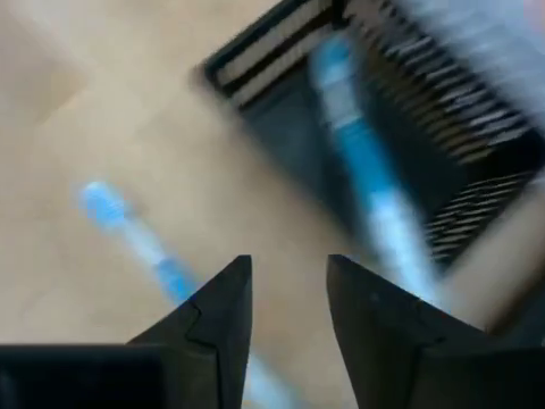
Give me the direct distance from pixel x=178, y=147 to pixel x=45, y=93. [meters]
0.099 m
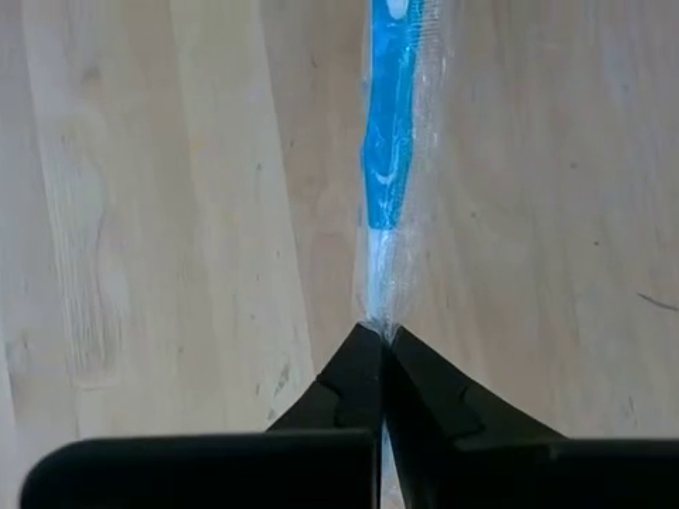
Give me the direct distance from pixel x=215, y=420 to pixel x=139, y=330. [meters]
0.059 m
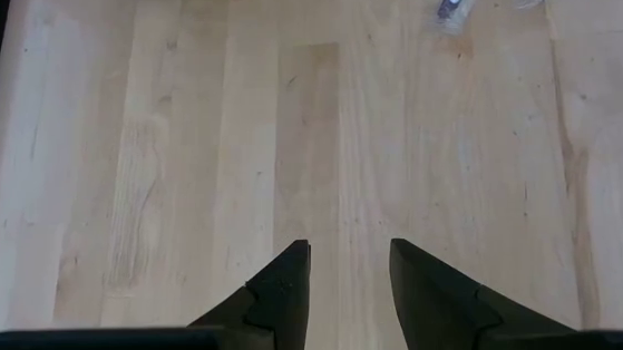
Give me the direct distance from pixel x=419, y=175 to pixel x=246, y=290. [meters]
0.185 m
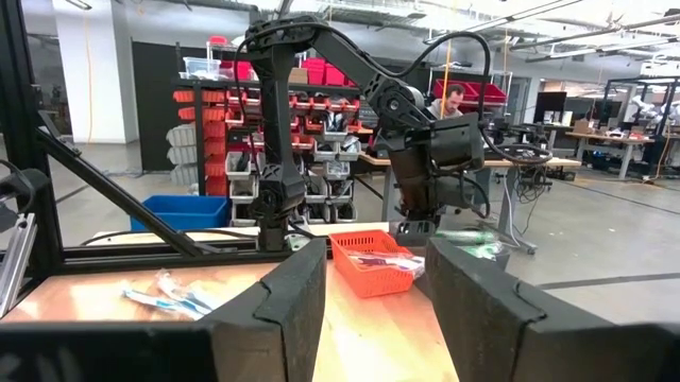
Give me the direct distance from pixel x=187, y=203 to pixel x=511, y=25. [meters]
5.348 m
